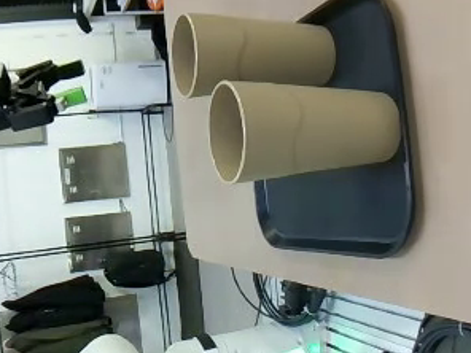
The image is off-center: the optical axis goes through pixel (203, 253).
> Estimate the offset from the camera to the cup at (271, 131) in millimeters, expressed along x right, y down, z forward.
[52, -98, 436]
